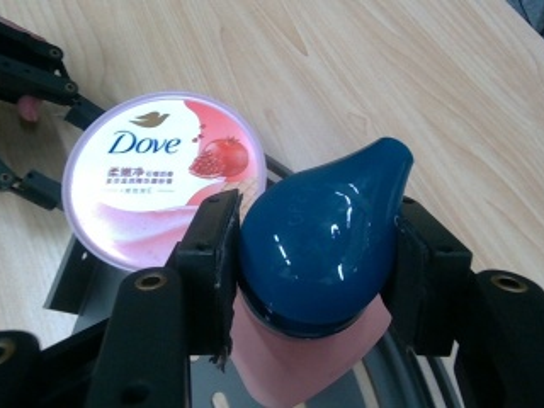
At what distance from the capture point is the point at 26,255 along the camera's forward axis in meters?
0.230

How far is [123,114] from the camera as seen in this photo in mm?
188

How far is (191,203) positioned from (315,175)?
9.1 centimetres

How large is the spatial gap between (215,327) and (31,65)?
8.94 inches

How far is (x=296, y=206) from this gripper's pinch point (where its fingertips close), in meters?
0.023

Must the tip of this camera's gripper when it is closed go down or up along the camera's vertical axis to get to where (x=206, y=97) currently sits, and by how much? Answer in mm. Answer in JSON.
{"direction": "up", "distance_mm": 62}

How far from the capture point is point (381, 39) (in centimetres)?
31.1

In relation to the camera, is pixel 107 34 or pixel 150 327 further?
pixel 107 34

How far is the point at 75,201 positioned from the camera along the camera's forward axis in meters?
0.169

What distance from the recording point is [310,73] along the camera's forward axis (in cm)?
29.4

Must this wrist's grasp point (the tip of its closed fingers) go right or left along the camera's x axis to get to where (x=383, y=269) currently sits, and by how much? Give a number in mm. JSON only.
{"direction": "right", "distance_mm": 18}

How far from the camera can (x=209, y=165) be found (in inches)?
7.04

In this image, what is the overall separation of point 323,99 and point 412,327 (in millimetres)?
232

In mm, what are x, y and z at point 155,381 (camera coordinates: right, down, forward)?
(-15, 24, 49)

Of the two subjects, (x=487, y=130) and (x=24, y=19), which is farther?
(x=24, y=19)

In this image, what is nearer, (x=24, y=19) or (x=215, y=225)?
(x=215, y=225)

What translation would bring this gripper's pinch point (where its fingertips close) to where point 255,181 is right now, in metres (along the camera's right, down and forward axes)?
(-0.016, -0.017, 0.065)

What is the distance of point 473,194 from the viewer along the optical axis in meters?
0.260

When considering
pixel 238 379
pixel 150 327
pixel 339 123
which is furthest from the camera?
pixel 339 123

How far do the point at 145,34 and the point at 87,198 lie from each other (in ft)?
0.630

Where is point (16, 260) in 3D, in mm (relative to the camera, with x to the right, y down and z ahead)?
(-160, 36, 229)

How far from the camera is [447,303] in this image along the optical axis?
75mm

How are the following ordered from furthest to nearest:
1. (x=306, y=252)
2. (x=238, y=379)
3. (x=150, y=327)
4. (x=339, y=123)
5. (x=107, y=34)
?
(x=107, y=34) → (x=339, y=123) → (x=238, y=379) → (x=306, y=252) → (x=150, y=327)

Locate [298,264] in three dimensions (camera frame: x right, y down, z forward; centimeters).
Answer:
(0.6, 1.4, 8.4)

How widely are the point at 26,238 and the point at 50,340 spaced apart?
0.068 m

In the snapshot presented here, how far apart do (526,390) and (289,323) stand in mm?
48

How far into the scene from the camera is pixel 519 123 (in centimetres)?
28.6
